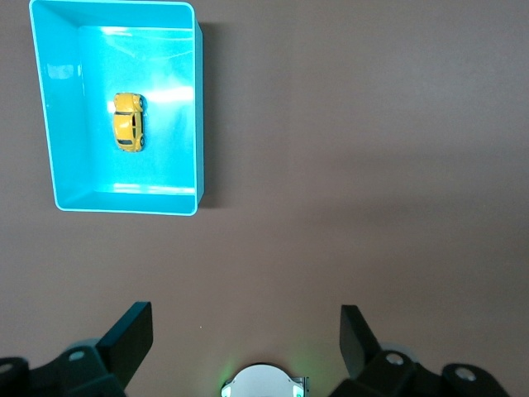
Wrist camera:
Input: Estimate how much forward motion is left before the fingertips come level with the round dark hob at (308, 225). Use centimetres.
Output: I'd need a view that shows the round dark hob, and this one doesn't.
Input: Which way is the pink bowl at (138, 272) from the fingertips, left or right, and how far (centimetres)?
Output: The camera can't see the pink bowl from here.
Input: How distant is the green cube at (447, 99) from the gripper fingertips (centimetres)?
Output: This photo doesn't show any green cube.
